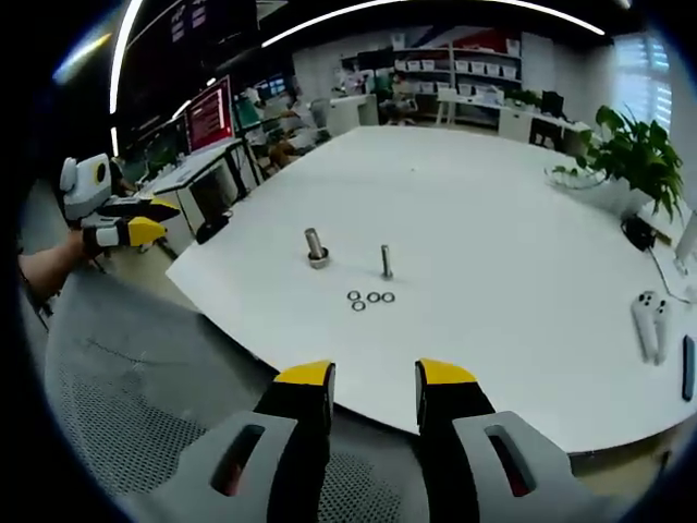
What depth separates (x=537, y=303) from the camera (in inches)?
10.54

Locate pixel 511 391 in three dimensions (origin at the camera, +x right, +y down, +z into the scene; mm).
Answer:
(166, 148, 195)

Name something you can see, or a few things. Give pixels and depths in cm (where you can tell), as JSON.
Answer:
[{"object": "game controller", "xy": [650, 324]}, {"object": "thin threaded stud", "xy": [386, 262], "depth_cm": 32.2}, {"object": "stouter bolt", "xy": [316, 247], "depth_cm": 36.2}, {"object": "washers", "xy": [368, 299], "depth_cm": 32.2}]

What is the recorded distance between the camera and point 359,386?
0.23 meters

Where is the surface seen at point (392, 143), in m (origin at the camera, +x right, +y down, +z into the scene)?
(0.107, -0.479, 0.842)

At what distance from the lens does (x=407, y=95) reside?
12.362ft

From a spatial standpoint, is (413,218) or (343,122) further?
(343,122)

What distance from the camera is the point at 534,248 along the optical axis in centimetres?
34.4

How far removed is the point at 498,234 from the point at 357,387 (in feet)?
1.16

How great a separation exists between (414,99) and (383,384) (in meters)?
5.27

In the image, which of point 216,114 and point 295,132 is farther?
point 295,132

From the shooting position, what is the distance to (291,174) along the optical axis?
0.73 m

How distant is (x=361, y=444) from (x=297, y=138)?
9.434 ft

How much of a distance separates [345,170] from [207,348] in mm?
604

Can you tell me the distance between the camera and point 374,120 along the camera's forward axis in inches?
145.60

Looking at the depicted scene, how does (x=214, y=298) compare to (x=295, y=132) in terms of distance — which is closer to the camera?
(x=214, y=298)

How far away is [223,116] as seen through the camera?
1.830ft

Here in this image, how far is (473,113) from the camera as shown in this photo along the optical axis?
3.85 meters
